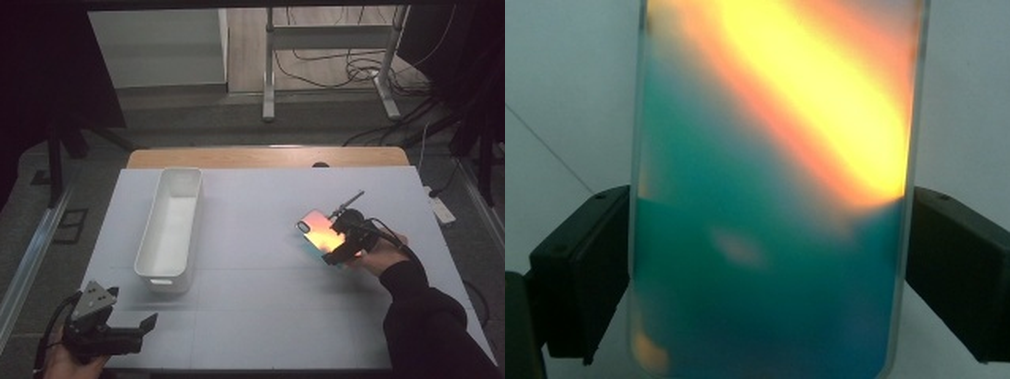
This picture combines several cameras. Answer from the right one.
Operator: Please report how much more distance separates the camera from the surface at (999,67) than from the surface at (957,288). (in centimetres) Tell me briefly.
Robot: Roughly 5.7 cm.
Operator: Report the depth value at the phone case at (770,196). (in centimetres) Tell me briefly.
Robot: 7.7 cm from the camera.
Operator: Please report the distance between the lens and the surface at (803,259). (in centimetres) Answer in a sentence.
Robot: I'd estimate 7.9 cm.
Operator: Estimate the distance from the camera to the surface at (642,353). (in centimetres) Tell me briefly.
Robot: 7.9 cm from the camera.
